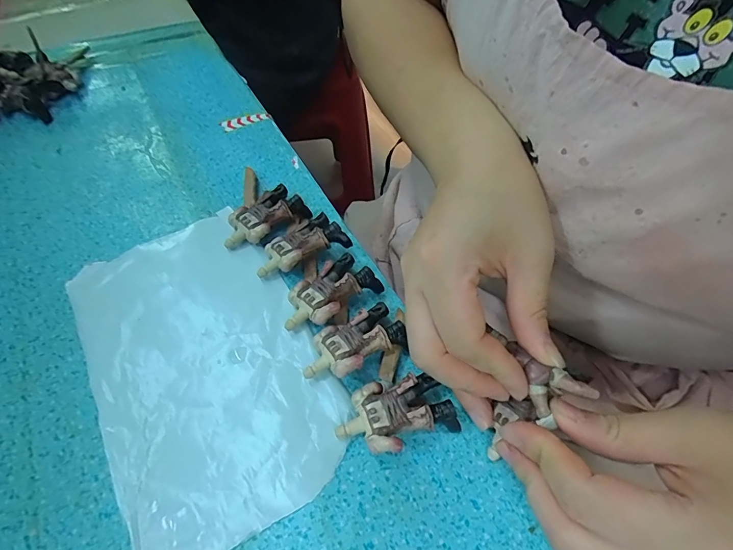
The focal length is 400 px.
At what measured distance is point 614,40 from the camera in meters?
0.17

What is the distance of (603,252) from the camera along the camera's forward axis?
18.9 cm

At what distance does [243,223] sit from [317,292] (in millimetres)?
78

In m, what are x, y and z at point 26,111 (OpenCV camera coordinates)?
(-0.290, -0.139, 0.338)

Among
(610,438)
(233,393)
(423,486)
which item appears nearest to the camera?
(610,438)

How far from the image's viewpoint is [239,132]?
1.127 feet

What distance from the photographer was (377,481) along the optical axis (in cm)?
19.5

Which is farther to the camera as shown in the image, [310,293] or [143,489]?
[310,293]

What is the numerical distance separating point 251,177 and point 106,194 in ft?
0.35

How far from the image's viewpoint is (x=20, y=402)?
212 millimetres

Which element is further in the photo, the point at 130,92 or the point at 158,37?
the point at 158,37

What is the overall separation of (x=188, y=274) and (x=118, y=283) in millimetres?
44

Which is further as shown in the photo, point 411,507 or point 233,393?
point 233,393

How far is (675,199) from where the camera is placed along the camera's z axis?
161 mm

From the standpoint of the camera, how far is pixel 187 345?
234 millimetres

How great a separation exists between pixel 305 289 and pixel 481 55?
163mm

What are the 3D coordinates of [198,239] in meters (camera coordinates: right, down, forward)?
(-0.119, -0.025, 0.280)

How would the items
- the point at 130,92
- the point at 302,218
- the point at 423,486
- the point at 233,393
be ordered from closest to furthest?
the point at 423,486
the point at 233,393
the point at 302,218
the point at 130,92

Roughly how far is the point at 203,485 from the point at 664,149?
25.2cm

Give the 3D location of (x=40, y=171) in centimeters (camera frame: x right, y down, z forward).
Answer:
(-25.1, -8.0, 30.6)

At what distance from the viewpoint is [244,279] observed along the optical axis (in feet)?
0.85

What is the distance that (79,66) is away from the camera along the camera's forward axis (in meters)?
0.38

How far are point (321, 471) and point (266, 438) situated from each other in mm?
33
